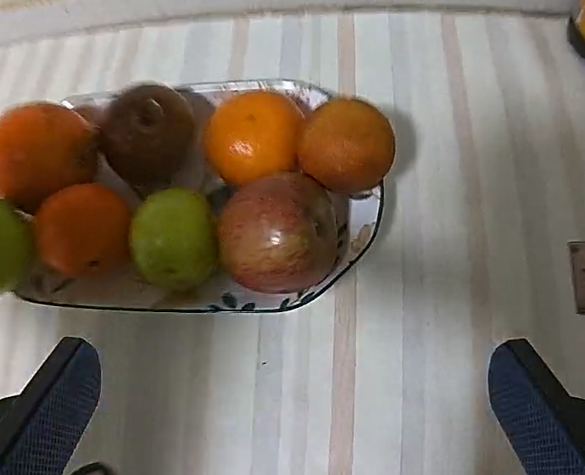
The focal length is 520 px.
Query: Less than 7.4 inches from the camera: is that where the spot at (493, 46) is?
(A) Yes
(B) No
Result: B
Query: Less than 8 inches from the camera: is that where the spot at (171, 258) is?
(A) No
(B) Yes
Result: A
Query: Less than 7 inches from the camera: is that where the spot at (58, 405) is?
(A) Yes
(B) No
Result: A
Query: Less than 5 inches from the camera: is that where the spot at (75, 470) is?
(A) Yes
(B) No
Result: B
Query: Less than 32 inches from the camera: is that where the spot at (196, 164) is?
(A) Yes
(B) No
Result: A
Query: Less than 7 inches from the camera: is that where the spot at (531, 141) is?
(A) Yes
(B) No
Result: B
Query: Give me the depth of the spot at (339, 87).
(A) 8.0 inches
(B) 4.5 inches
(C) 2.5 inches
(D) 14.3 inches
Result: D
